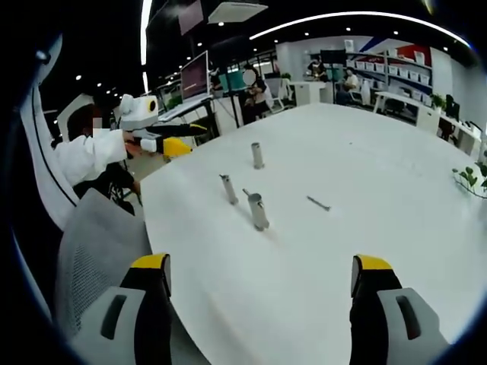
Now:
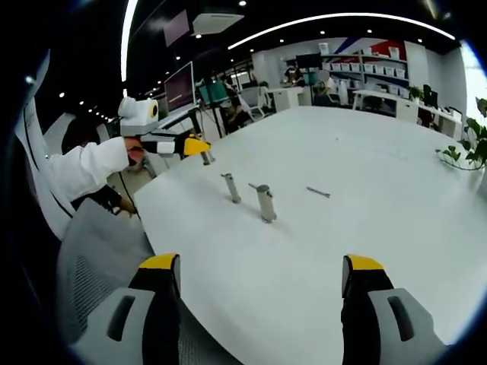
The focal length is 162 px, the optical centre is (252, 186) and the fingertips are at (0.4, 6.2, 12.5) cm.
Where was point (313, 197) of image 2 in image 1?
[312, 208]
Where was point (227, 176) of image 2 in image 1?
[225, 178]
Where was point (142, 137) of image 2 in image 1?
[135, 132]
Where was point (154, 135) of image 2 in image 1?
[147, 131]
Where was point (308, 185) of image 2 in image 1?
[309, 194]
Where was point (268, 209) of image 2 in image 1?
[260, 217]
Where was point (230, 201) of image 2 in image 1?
[227, 202]
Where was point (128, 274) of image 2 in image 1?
[123, 271]
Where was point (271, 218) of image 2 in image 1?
[263, 226]
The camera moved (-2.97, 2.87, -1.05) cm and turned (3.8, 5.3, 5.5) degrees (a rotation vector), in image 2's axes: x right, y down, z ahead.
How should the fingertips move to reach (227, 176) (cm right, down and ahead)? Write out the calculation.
Same point in image 1: (225, 178)
Lens distortion: small
With the camera's turn undone = (225, 178) rotated by (-3.8, -5.3, -5.5) degrees = (209, 192)
Parallax in x = 209 - 227 = -18 px
Pixels from centre = 209 - 252 = -43 px
Depth = (focal length * move right - pixels from centre * move ahead) / parallax = (162 * (-2.97) - (-43) * (-1.05)) / (-18) = (-481.14 - 45.15) / (-18) = -526.29 / (-18) = 29.2 cm
Right of the camera = (x - centre x) * depth / focal length = (227 - 252) * 29.2 / 162 = -4.5 cm
Down from the camera = (y - centre y) * depth / focal length = (176 - 186) * 29.2 / 162 = -1.8 cm
Offset = (right, down, depth) - fingertips = (-4.5, -1.8, 29.2) - (0.4, 6.2, 12.5) = (-4.9, -8.0, 16.7) cm
Between the fingers? no
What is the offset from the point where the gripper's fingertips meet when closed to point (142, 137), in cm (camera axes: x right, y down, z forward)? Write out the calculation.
Same point in image 1: (135, 132)
Lens distortion: too large to triangulate
Depth: about 22.4 cm
Right of the camera: about -19.2 cm
Down from the camera: about -8.6 cm
Offset = (right, down, depth) - fingertips = (-19.2, -8.6, 22.4) - (0.4, 6.2, 12.5) = (-19.6, -14.8, 9.9) cm
Between the fingers? no
